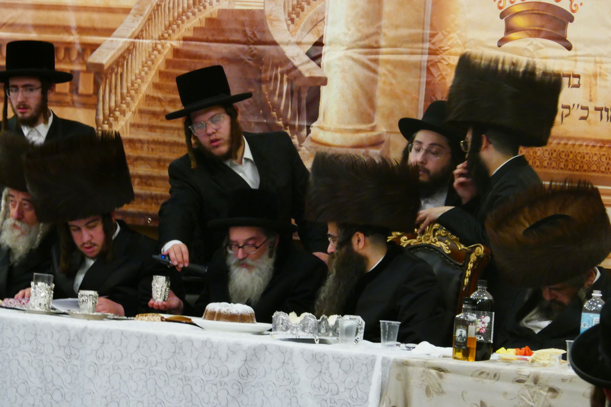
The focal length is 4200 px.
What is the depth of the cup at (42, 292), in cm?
1607.3
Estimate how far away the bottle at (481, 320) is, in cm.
1489.3
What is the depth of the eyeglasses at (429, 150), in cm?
1565.0
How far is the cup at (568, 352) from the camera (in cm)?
1460.0
